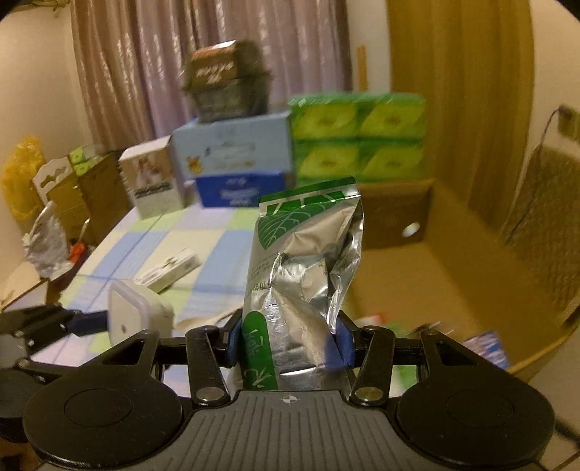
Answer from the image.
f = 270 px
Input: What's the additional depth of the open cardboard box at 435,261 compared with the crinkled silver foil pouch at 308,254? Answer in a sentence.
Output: The offset in depth of the open cardboard box at 435,261 relative to the crinkled silver foil pouch at 308,254 is 298 mm.
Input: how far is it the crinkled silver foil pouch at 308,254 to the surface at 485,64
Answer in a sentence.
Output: The distance of the crinkled silver foil pouch at 308,254 from the surface at 485,64 is about 815 mm.
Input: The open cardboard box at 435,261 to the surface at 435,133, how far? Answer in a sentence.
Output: The surface at 435,133 lies at a distance from the open cardboard box at 435,261 of about 426 mm.
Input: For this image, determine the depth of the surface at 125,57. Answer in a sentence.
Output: Relative to the camera, the surface at 125,57 sits at a depth of 1128 mm.
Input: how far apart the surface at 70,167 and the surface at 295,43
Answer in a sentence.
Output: The actual distance between the surface at 70,167 and the surface at 295,43 is close to 1473 mm.
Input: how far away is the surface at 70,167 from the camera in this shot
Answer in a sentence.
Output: The depth at the surface at 70,167 is 1179 mm.
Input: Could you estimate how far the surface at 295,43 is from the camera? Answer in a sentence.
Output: The depth at the surface at 295,43 is 1128 mm.
